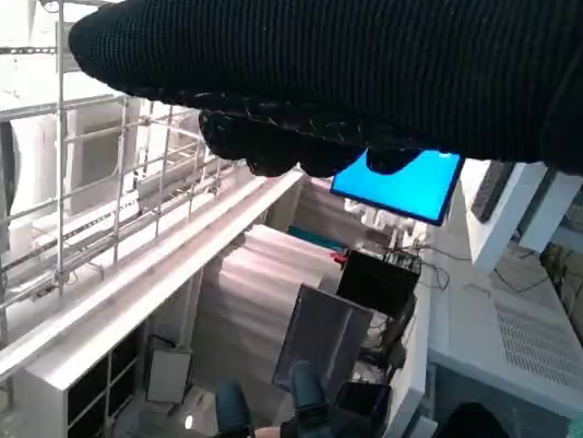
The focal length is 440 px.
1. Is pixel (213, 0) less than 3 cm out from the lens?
no
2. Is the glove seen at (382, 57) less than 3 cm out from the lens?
no
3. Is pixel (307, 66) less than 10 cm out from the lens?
yes
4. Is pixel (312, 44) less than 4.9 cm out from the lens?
no
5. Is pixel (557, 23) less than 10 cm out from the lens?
yes
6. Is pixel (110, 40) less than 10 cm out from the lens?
yes
